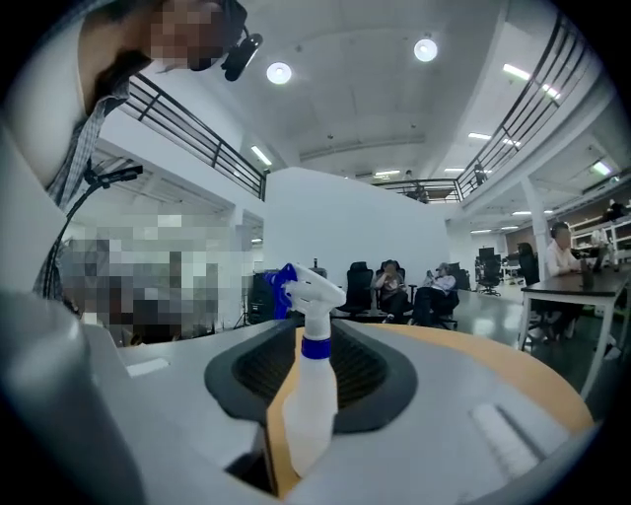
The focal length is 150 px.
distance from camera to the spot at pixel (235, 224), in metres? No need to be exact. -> Roughly 2.20 m.
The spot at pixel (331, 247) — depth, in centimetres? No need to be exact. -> About 240 cm from the camera.
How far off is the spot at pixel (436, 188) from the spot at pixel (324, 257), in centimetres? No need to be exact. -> 344 cm
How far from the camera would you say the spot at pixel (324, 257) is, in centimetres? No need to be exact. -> Around 239 cm.
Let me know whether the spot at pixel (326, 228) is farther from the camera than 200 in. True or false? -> false
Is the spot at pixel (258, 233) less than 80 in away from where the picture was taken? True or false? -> false
